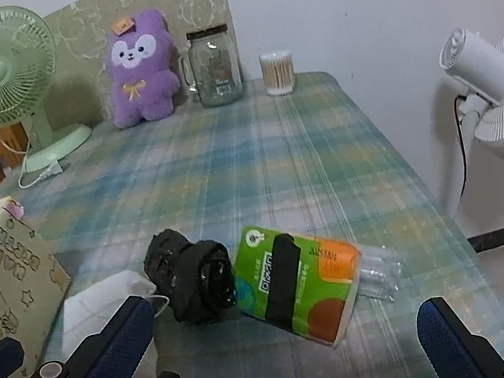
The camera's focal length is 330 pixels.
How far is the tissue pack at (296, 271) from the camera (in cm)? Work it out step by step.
Real span ≈ 5.5 cm
Edge pixels: (281, 328), (306, 236)
Span in pixels = √((306 - 281)² + (328 - 236)²) = 95 px
Depth = focal length · real span / span in pixels = 330 · 5.5 / 95 = 19.1 cm
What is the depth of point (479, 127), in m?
0.581
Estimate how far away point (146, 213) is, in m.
0.322
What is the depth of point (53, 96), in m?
0.592
